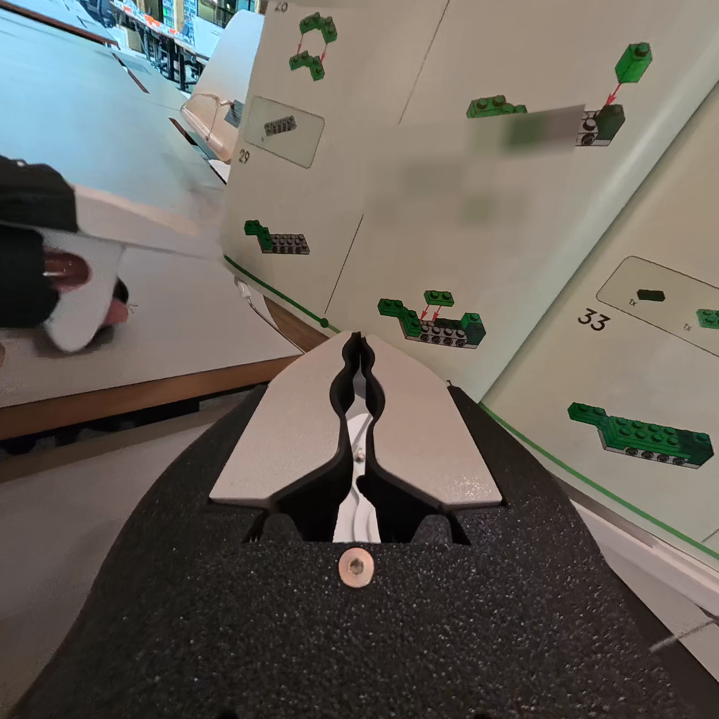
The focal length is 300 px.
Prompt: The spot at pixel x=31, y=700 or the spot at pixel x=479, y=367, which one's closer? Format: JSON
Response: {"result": "spot at pixel x=31, y=700"}

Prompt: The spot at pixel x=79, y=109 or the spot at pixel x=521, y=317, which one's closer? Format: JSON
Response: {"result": "spot at pixel x=521, y=317"}

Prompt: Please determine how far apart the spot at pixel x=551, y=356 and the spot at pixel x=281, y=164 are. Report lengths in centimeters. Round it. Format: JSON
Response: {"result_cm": 15}

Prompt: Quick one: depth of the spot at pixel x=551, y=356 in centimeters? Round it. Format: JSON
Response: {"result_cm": 13}

